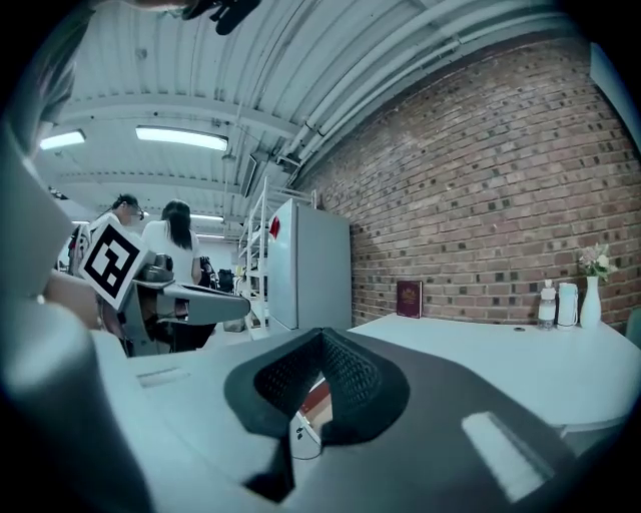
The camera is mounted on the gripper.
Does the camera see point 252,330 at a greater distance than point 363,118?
Yes.

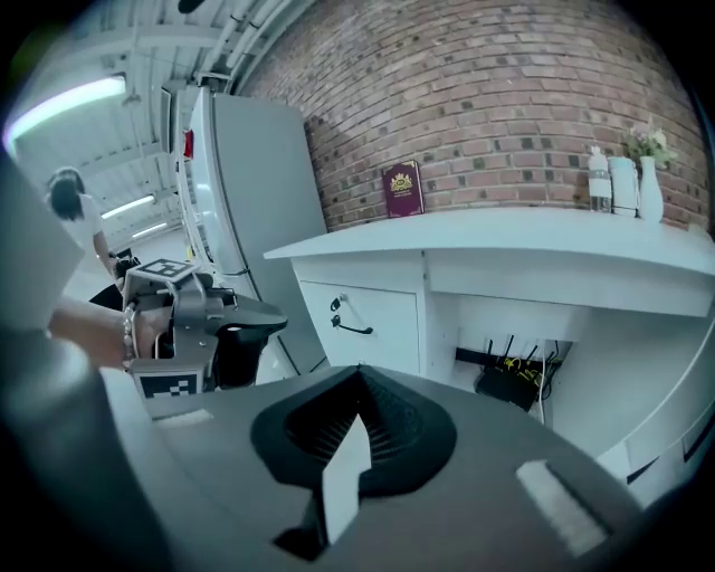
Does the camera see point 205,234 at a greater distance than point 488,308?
Yes.

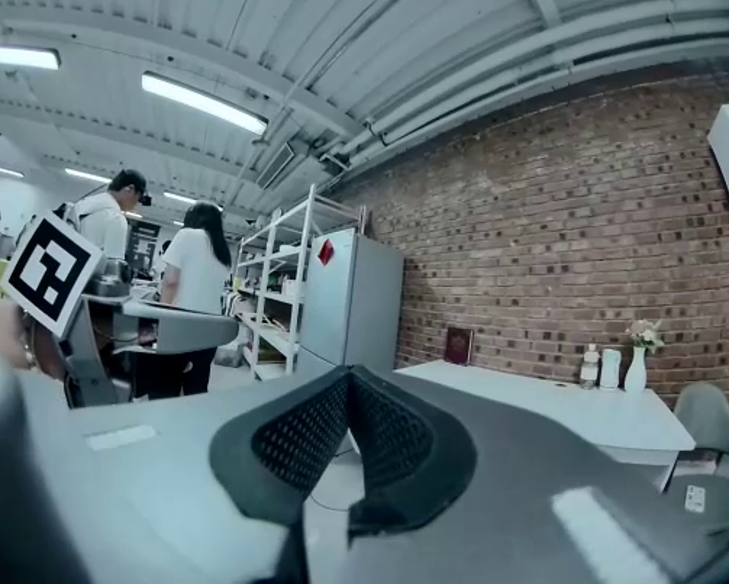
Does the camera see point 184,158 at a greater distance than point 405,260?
Yes.

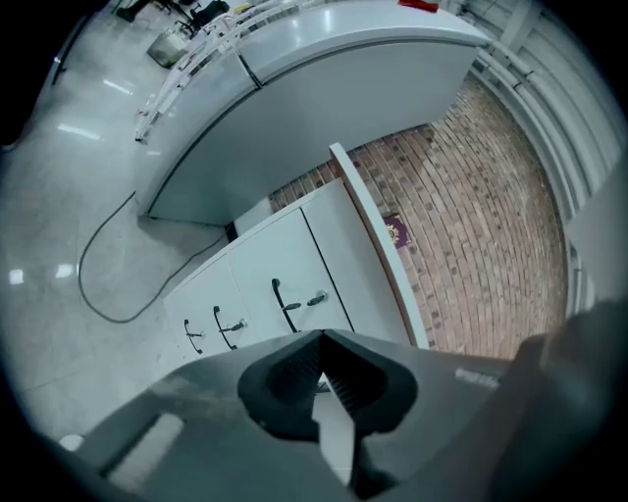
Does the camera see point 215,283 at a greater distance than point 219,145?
No.

